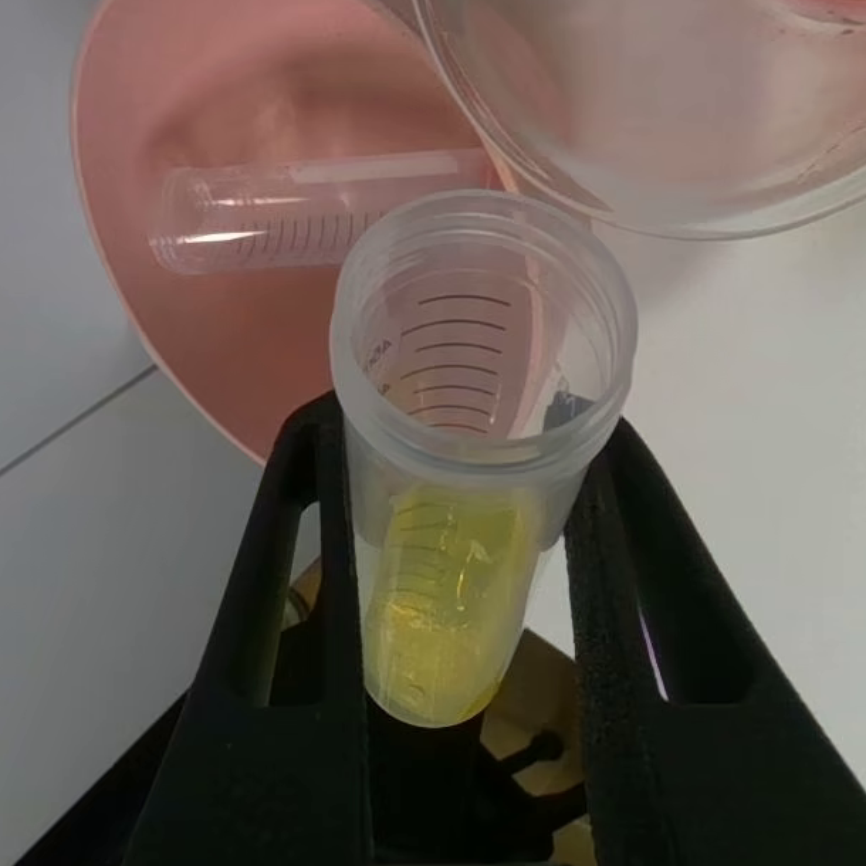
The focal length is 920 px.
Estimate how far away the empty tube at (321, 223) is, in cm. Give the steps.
True size ≈ 3.1 cm
Edge pixels: (317, 160), (325, 266)
Size in the image = √((325 - 317)² + (266 - 160)²) = 106 px
Distance from the camera = focal length × true size / size in the image = 920 × 3.1 / 106 = 26.9 cm
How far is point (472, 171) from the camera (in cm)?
25.6
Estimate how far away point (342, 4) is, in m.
0.241
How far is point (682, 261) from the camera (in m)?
0.251
